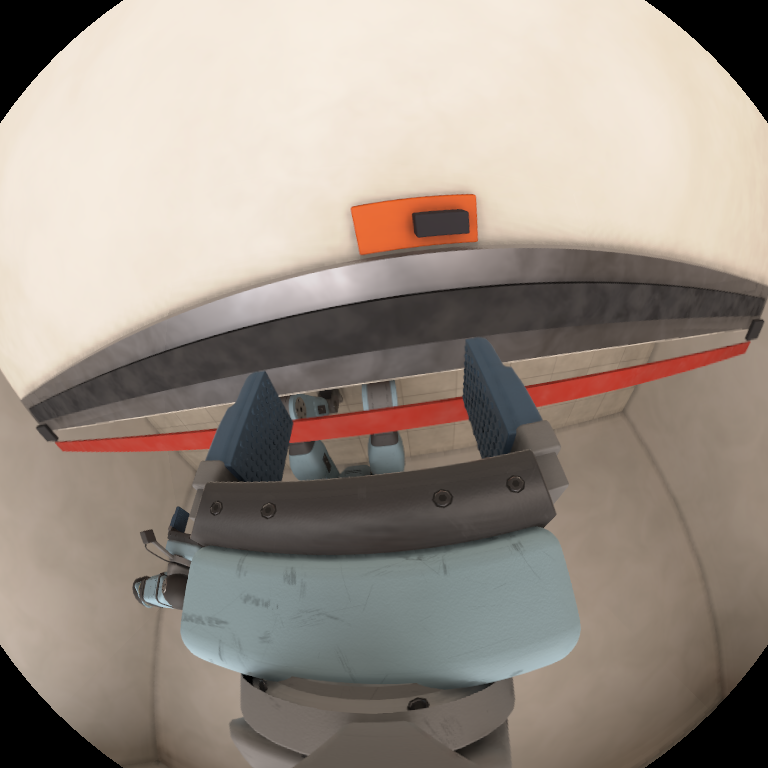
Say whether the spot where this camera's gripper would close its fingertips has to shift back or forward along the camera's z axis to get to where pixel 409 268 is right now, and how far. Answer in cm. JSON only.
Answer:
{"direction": "forward", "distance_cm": 12.4}

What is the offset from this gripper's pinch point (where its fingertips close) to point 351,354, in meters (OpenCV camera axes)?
(-0.029, -0.034, 0.181)

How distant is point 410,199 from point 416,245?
0.047 metres

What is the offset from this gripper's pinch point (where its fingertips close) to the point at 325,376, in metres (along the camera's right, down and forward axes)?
(-0.065, -0.010, 0.210)

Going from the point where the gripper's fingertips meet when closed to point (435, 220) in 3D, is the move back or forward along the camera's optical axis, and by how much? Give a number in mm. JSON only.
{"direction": "forward", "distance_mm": 83}

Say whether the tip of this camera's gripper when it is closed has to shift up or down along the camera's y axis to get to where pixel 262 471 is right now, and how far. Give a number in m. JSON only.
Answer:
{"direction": "down", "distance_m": 0.035}

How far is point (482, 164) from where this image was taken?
0.655ft

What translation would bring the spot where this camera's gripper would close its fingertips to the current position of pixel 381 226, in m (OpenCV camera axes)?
(0.005, -0.148, 0.103)

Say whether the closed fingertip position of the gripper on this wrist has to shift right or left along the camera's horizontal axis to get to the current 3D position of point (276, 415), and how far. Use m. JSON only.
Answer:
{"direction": "left", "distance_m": 0.044}

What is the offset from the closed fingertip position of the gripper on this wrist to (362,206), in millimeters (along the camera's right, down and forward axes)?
(-12, -163, 89)

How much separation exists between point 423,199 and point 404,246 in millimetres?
51

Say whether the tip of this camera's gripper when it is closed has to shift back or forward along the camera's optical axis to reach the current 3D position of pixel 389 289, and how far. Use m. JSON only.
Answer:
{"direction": "forward", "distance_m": 0.139}

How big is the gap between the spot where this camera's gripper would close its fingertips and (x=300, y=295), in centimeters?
18.2

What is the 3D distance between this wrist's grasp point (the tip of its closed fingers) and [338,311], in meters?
0.167

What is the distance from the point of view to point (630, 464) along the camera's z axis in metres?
1.511

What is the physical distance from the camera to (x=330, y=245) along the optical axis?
0.835 feet

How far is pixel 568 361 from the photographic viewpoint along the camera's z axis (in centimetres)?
147.1

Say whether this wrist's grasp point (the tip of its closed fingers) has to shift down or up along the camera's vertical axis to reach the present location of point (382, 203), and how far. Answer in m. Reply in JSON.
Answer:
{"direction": "up", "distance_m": 0.166}

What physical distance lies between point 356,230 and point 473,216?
0.114 metres

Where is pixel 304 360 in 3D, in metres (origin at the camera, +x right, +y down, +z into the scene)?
(-0.092, -0.027, 0.314)
